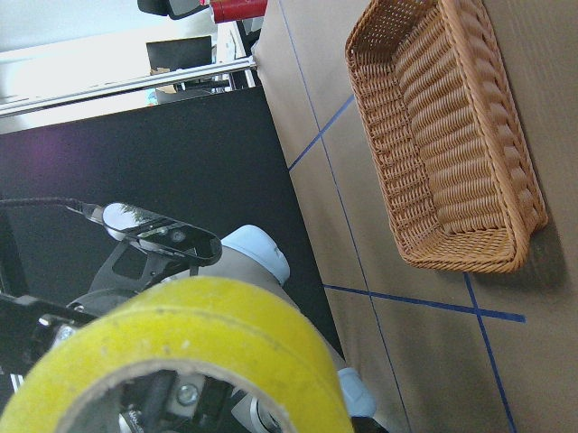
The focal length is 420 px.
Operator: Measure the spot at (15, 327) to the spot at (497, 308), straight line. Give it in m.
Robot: 0.534
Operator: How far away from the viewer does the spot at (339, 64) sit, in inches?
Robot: 31.7
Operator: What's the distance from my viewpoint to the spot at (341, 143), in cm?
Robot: 90.3
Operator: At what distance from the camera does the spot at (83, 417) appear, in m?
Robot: 0.090
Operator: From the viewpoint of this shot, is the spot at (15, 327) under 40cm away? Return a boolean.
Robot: true
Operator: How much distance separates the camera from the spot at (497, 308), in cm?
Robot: 55.1
